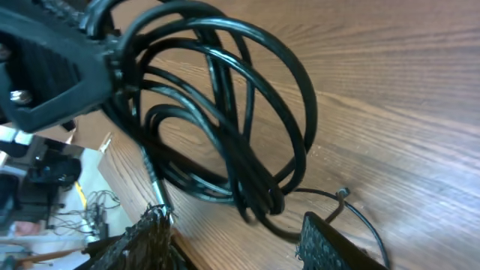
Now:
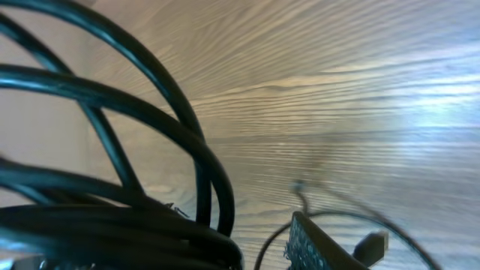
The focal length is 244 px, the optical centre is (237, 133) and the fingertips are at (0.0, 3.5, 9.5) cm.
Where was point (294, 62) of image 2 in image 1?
[362, 88]
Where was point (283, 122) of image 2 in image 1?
[329, 131]
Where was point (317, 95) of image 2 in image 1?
[370, 122]
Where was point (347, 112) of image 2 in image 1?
[388, 146]
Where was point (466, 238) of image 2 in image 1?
out of view
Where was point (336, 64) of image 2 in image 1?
[398, 105]
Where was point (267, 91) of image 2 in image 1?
[328, 100]
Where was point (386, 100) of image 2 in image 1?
[426, 151]
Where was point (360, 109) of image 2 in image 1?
[400, 149]
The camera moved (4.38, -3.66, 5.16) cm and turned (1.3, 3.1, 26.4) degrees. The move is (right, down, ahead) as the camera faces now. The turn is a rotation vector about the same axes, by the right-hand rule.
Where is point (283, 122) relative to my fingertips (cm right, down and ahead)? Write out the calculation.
In image 1: (329, 131)
Lens distortion: small
With the camera's turn undone = (329, 131) rotated by (-1.3, -3.1, -26.4) degrees = (306, 99)
Shift in x = 306 - 283 = 23 px
Pixels from centre = 306 - 237 = 69 px
Depth = (focal length · move right - pixels from centre · move ahead) / shift = (244 · 4.38 - 69 · 5.16) / 23 = (1068.72 - 356.04) / 23 = 712.68 / 23 = 31.0 cm
Right of the camera = (x - centre x) · depth / focal length = (283 - 237) · 31.0 / 244 = 5.8 cm
Down from the camera = (y - centre y) · depth / focal length = (122 - 133) · 31.0 / 244 = -1.4 cm
Offset = (right, down, depth) - fingertips = (5.8, -1.4, 31.0) - (0.0, 3.5, 9.5) = (5.8, -4.9, 21.5) cm
Between the fingers? no
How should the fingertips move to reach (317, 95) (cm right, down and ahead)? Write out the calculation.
In image 1: (370, 122)
Lens distortion: small
With the camera's turn undone = (370, 122) rotated by (-1.3, -3.1, -26.4) degrees = (337, 74)
Shift in y = 74 - 95 = -21 px
Pixels from centre = 74 - 133 = -59 px
Depth = (focal length · move down - pixels from centre · move ahead) / shift = (244 · (-3.66) - (-59) · 5.16) / (-21) = (-893.04 - (-304.44)) / (-21) = -588.6 / (-21) = 28.0 cm
Right of the camera = (x - centre x) · depth / focal length = (317 - 237) · 28.0 / 244 = 9.2 cm
Down from the camera = (y - centre y) · depth / focal length = (95 - 133) · 28.0 / 244 = -4.4 cm
Offset = (right, down, depth) - fingertips = (9.2, -4.4, 28.0) - (0.0, 3.5, 9.5) = (9.2, -7.9, 18.5) cm
Between the fingers? no
